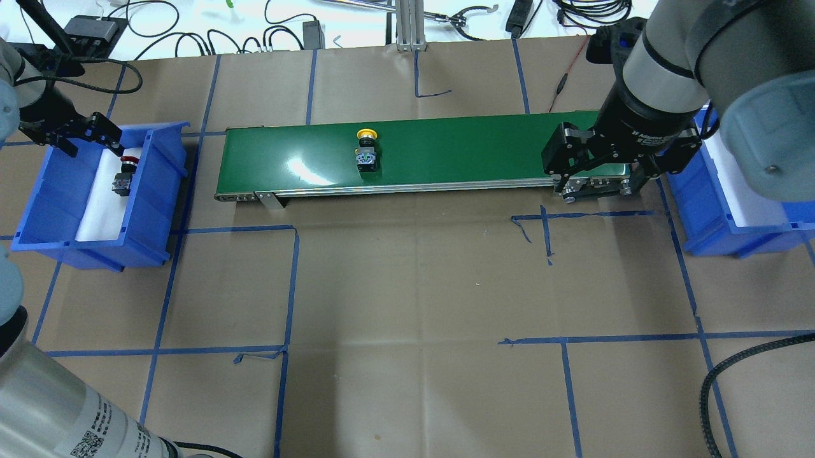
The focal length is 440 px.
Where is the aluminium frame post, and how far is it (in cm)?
(410, 15), 97.8 cm
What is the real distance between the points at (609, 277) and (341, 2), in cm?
100.9
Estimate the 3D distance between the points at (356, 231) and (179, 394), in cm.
42.3
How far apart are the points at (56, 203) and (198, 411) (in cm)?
47.7
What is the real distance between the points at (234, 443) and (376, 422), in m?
0.24
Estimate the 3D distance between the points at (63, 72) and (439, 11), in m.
0.88
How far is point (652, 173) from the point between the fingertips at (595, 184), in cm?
6.5
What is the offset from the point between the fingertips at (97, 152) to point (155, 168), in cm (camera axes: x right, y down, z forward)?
10.1, 2.9, 1.1
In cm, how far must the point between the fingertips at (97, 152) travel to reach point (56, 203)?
12.5
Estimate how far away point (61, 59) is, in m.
0.72
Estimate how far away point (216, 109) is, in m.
1.04
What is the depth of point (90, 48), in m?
1.23
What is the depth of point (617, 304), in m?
0.80
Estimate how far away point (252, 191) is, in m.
0.86
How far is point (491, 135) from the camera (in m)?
0.88
